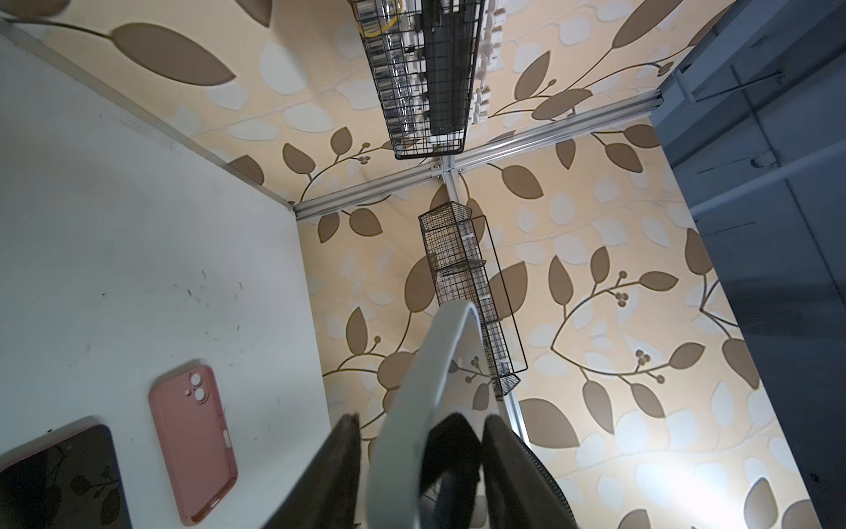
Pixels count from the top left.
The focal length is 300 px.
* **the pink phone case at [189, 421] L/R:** Left
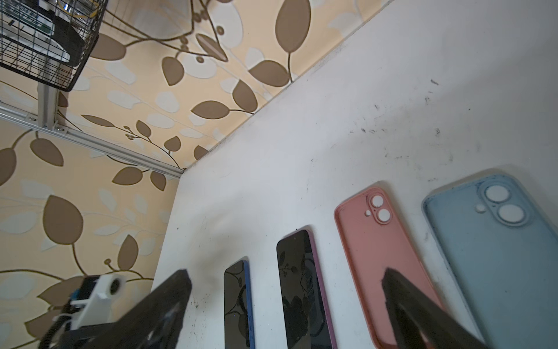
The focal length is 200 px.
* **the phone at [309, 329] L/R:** Right
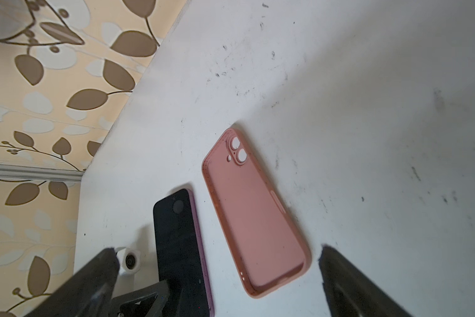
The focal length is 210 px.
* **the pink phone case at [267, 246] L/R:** Right
